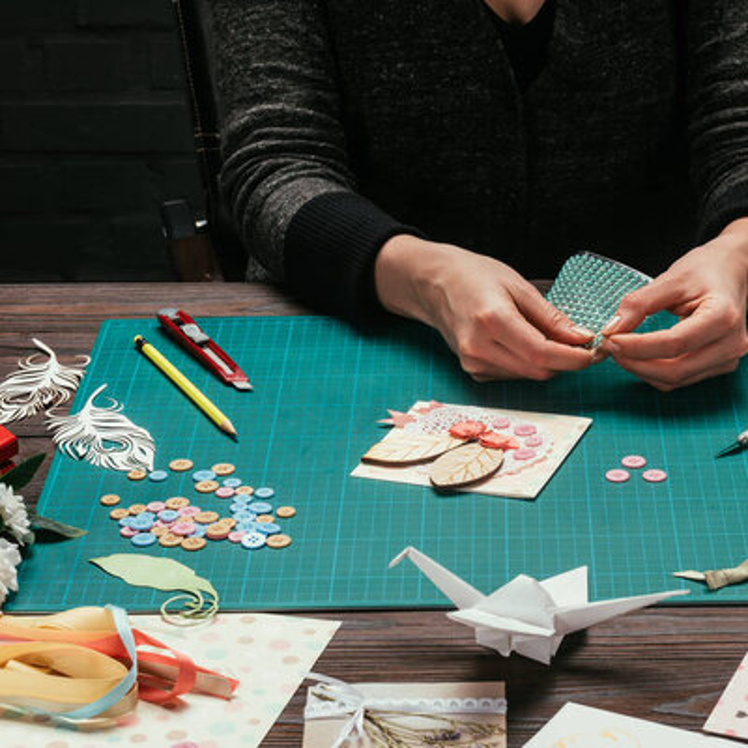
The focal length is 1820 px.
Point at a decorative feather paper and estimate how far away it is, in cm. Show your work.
Position in the image: (103, 436)
Endpoints: (47, 417), (154, 455)
Size in the image = √((154 − 47)² + (455 − 417)²) = 114 px
True size ≈ 7.5 cm
Distance = focal length × true size ÷ size in the image = 1820 × 7.5 ÷ 114 = 119.7 cm
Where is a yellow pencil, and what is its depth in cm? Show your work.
Position in the image: (184, 386)
Endpoints: (135, 337), (236, 436)
Size in the image = √((236 − 135)² + (436 − 337)²) = 141 px
True size ≈ 9.7 cm
Distance = focal length × true size ÷ size in the image = 1820 × 9.7 ÷ 141 = 125.2 cm
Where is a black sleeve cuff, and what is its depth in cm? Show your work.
Position in the image: (337, 253)
Endpoints: (331, 313), (345, 193)
Size in the image = √((345 − 331)² + (313 − 193)²) = 121 px
True size ≈ 9.3 cm
Distance = focal length × true size ÷ size in the image = 1820 × 9.3 ÷ 121 = 139.9 cm
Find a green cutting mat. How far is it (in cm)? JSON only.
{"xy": [494, 532], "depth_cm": 111.3}
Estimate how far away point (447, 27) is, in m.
1.504
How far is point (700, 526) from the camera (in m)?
1.118
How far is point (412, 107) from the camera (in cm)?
154.5
